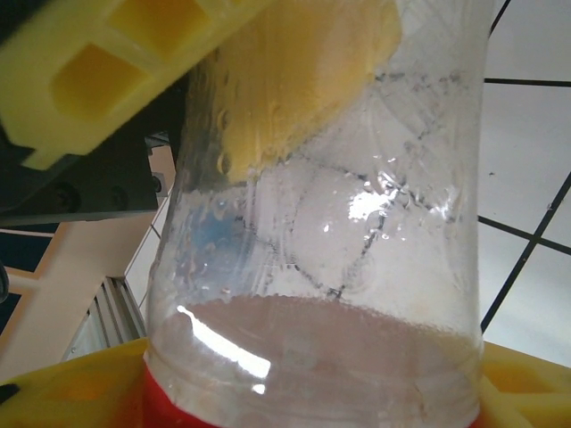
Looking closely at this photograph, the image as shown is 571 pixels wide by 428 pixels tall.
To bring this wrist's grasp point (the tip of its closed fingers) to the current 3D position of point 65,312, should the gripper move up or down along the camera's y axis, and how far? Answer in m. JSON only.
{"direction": "down", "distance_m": 0.141}

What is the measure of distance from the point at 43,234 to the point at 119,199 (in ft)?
1.99

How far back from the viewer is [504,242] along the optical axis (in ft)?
0.70

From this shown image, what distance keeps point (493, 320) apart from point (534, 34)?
0.20 m

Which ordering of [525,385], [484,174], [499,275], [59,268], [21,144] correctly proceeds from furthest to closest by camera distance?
[59,268] > [484,174] > [499,275] > [525,385] > [21,144]

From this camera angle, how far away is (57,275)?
0.61m

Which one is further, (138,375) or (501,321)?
(501,321)

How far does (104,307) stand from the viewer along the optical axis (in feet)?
2.01

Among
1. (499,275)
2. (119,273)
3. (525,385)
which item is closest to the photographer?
(525,385)

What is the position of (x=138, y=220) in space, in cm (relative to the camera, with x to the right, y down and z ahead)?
(-27.6, 0.5, 66.2)

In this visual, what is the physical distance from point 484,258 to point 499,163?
0.07m

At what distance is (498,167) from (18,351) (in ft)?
2.55

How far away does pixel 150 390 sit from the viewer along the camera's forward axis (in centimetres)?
7.0

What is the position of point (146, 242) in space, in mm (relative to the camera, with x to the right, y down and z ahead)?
(-230, 42, 584)

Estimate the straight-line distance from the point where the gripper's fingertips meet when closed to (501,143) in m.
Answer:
0.22

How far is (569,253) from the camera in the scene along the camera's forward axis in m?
0.19

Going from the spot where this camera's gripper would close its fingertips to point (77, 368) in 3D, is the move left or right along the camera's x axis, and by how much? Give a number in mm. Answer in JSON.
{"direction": "left", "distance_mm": 44}

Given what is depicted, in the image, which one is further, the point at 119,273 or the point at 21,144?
the point at 119,273

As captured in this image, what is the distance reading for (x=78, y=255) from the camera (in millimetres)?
624

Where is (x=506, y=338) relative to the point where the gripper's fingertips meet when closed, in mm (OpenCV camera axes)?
(122, 33, 102)

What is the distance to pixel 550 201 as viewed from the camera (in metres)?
0.20

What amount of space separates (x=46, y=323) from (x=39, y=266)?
116 millimetres

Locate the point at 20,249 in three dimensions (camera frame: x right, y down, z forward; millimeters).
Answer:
(-431, 51, 569)

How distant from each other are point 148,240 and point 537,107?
1.777 feet

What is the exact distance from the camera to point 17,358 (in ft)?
2.04

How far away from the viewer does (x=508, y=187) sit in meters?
0.22

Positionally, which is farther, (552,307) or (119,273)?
(119,273)
